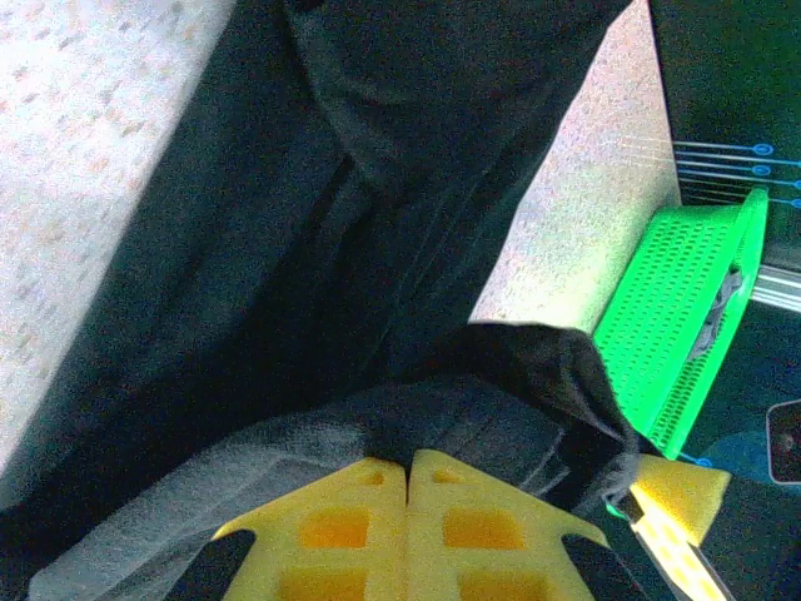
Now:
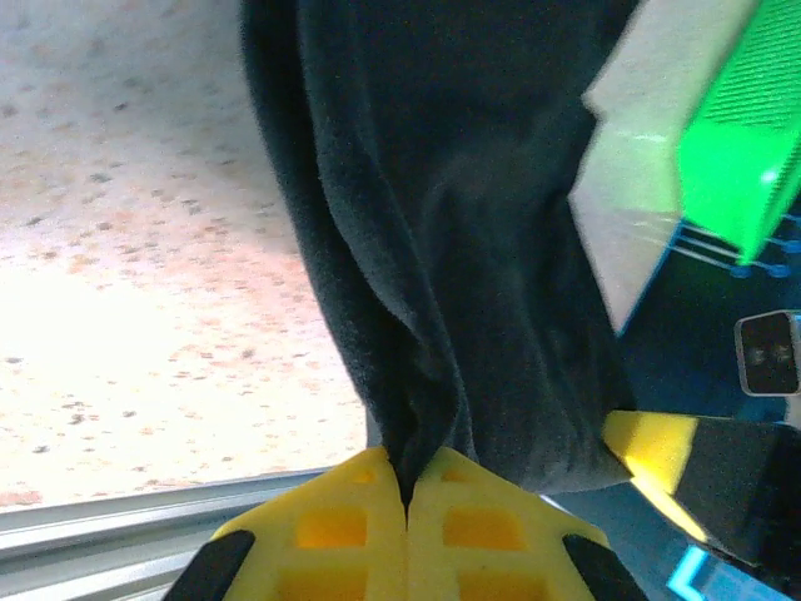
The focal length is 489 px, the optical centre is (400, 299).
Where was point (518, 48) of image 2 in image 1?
hidden
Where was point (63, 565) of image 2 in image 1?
out of view
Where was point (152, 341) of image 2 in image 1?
out of view
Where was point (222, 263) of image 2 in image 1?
out of view
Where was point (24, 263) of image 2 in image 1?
out of view
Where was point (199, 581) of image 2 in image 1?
on the gripper
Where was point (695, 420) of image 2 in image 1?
moved
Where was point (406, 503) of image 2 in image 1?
on the gripper
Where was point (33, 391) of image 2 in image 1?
out of view
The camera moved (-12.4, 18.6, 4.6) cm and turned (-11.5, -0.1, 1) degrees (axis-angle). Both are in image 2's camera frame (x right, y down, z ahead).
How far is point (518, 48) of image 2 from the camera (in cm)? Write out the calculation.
Match in image 1: hidden, so can't triangulate
Depth by eye ~ 22.5 cm
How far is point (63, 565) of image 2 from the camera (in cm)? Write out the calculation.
Match in image 1: out of view, so can't triangulate
Depth by eye ~ 17.8 cm
